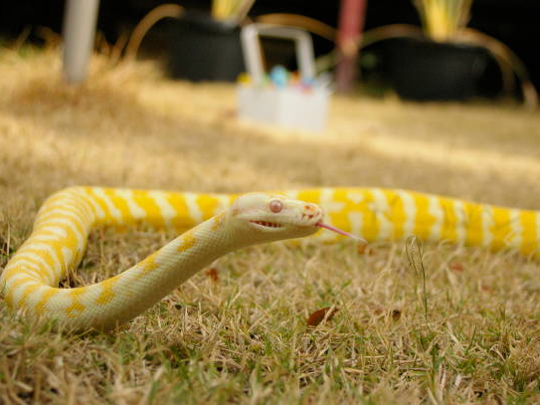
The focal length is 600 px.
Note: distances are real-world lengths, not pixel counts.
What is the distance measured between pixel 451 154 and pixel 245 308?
3.05 metres

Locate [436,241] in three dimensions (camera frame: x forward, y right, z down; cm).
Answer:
(225, 62, 14)

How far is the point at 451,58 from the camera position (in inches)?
265

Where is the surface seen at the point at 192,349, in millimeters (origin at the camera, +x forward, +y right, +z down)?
(1259, -162, 308)

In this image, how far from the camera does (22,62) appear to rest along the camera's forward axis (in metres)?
3.96

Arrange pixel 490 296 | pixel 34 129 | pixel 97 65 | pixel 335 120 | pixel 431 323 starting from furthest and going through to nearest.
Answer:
pixel 335 120 → pixel 97 65 → pixel 34 129 → pixel 490 296 → pixel 431 323

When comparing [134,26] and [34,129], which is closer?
[34,129]

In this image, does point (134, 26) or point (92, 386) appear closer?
point (92, 386)

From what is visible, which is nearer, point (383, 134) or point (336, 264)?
point (336, 264)

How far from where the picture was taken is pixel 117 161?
9.24ft

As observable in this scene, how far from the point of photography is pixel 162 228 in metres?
2.06

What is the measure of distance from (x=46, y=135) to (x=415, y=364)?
233 cm

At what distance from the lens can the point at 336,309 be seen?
1520 mm

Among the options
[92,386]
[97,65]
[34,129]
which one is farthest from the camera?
[97,65]

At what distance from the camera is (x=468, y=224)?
88.7 inches

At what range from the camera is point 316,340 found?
1373 mm

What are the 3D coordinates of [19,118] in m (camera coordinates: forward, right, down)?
(3.28, -1.37, -0.46)

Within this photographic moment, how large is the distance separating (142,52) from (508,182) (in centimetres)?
577

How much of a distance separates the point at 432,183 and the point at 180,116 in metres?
1.98

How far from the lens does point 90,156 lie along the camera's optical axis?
280 cm

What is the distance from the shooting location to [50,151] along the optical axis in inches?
108

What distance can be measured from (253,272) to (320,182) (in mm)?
1229

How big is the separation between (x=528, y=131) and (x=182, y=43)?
364cm
